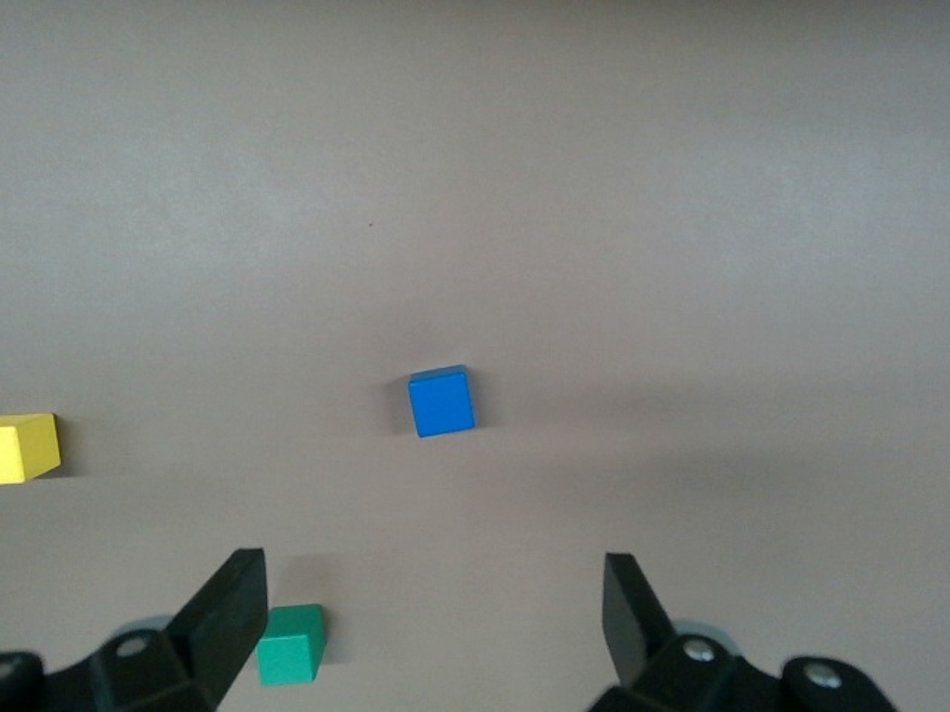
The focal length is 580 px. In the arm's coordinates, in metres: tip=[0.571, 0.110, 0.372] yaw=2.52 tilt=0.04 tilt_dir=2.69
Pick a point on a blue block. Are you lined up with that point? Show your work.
Blue block: pixel (440, 396)
Going straight down, the gripper lands at: (446, 386)
Error right in the picture ≈ -0.006 m
Error up in the picture ≈ -0.009 m
Picture right, in the arm's axes = (cos(yaw), sin(yaw)) = (cos(2.52), sin(2.52)) = (-0.813, 0.582)
Picture up, in the arm's axes = (-sin(yaw), cos(yaw)) = (-0.582, -0.813)
Move = error right × picture right + error up × picture up = -0.006 × (-0.813, 0.582) + (-0.009) × (-0.582, -0.813) = (0.010, 0.004) m
Goal = tip + move = (0.571, 0.110) + (0.010, 0.004) = (0.581, 0.114) m
Distance to move = √(0.010² + 0.004²) = 0.011 m
Lined up (within 0.02 m)? 0.011 < 0.02, so yes
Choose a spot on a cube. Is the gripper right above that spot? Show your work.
Cube: pixel (291, 644)
Going straight down, the gripper lands at: (446, 386)
Error right in the picture ≈ -0.146 m
Error up in the picture ≈ -0.235 m
Picture right, in the arm's axes = (cos(yaw), sin(yaw)) = (cos(2.52), sin(2.52)) = (-0.813, 0.582)
Picture up, in the arm's axes = (-sin(yaw), cos(yaw)) = (-0.582, -0.813)
Move = error right × picture right + error up × picture up = -0.146 × (-0.813, 0.582) + (-0.235) × (-0.582, -0.813) = (0.255, 0.106) m
Goal = tip + move = (0.571, 0.110) + (0.255, 0.106) = (0.826, 0.216) m
Distance to move = √(0.255² + 0.106²) = 0.276 m
Lined up (within 0.02 m)? 0.276 ≥ 0.02, so no
